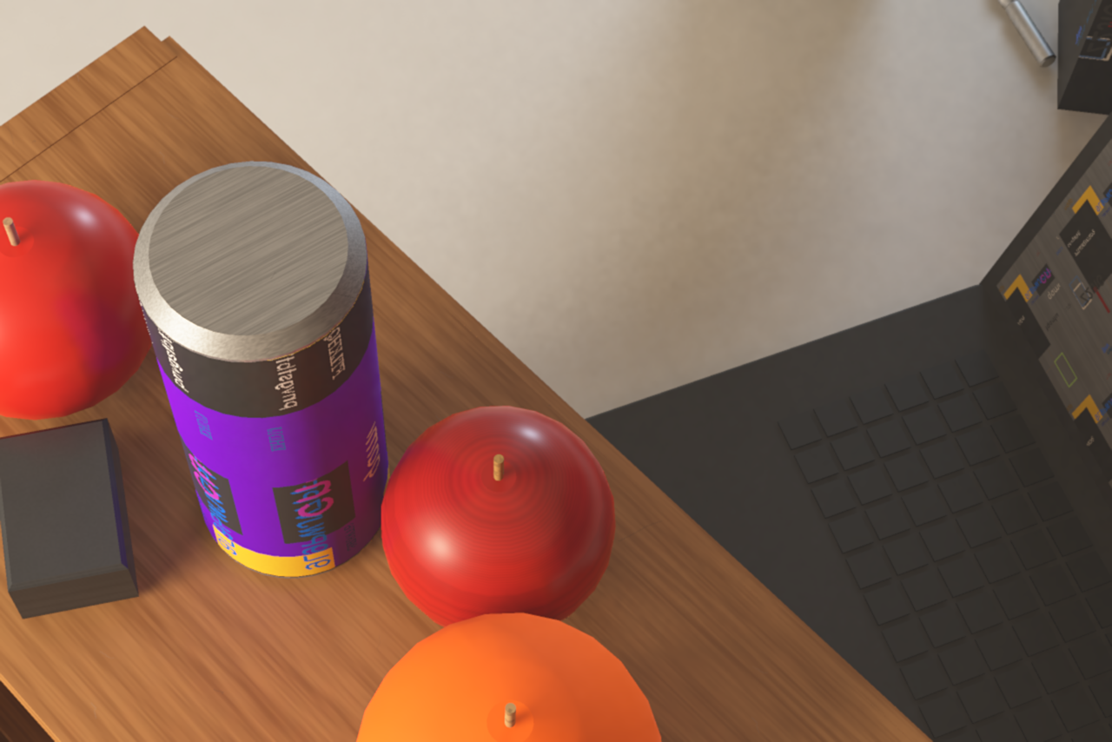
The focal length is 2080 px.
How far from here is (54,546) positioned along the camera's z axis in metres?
0.56

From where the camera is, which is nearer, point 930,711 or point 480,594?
point 480,594

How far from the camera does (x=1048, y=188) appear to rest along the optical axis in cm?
107.6

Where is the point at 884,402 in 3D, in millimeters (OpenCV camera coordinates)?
(158, 15, 1000)

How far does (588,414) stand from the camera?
1.01m

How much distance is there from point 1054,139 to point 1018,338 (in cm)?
13.4

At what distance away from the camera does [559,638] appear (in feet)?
1.66

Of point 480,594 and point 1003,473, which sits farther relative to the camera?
point 1003,473

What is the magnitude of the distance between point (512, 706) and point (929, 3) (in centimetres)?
74.2

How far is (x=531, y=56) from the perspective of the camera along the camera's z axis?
110.7cm

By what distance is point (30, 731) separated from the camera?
731mm

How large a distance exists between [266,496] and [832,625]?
18.61 inches

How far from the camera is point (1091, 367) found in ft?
3.18

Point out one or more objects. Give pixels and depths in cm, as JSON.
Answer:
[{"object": "block", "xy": [64, 520], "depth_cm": 55.9}]

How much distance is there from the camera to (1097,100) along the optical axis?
1.09m

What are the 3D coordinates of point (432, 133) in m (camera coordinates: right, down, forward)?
(-0.064, -0.124, 1.082)

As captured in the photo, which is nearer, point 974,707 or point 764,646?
point 764,646

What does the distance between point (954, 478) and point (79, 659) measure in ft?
1.72
